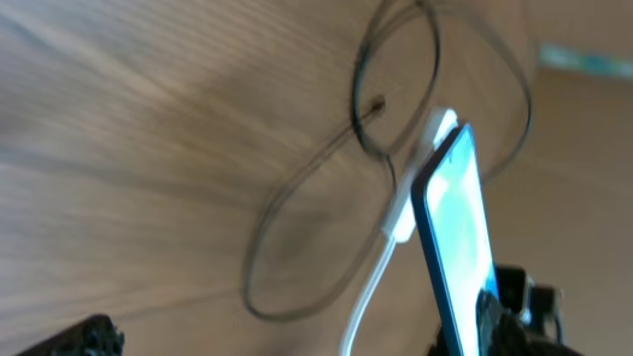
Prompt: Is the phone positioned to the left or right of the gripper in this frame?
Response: right

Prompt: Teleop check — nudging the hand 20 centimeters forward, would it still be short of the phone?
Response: no

